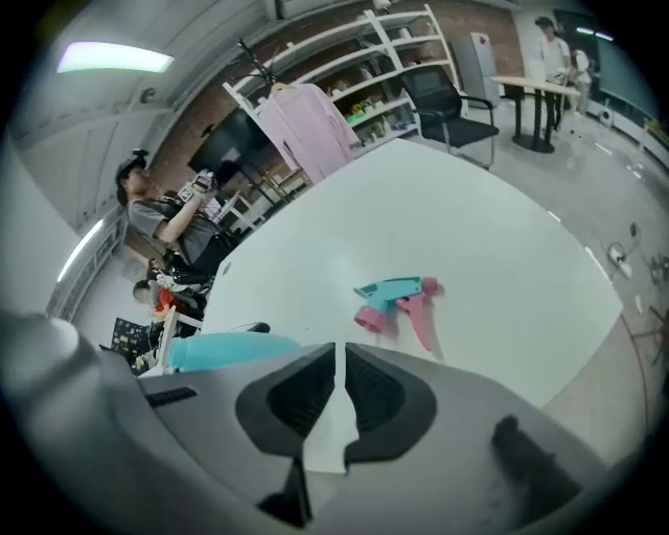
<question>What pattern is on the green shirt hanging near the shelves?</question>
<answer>The shirt is pink, not green, and looks plain.</answer>
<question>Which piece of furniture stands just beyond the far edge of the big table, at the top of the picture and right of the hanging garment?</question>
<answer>A black office chair</answer>
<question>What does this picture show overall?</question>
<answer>A fisheye view over a gripper shows a white table with a teal and pink spray nozzle on it, in a workshop-like room with shelves, a hanging pink shirt and several people.</answer>
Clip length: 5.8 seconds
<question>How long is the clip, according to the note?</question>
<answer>5.8 seconds</answer>
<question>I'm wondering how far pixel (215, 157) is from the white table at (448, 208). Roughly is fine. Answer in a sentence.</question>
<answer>From the white table at (448, 208) to pixel (215, 157) it is 3.07 m.</answer>
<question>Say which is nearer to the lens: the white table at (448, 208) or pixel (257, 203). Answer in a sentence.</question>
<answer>Between the white table at (448, 208) and pixel (257, 203), the one more in the foreground is the white table at (448, 208).</answer>
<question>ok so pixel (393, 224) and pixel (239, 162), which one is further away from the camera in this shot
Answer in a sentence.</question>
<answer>Of pixel (393, 224) and pixel (239, 162), the one with the larger depth is pixel (239, 162).</answer>
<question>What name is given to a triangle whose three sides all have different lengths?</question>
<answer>It is called a scalene triangle.</answer>
